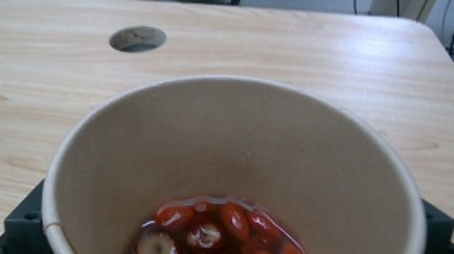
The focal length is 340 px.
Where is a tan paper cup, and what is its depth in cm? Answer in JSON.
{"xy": [216, 135], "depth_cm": 11.9}
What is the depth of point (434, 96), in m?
0.228
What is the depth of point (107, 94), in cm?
23.9
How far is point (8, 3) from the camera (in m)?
0.364
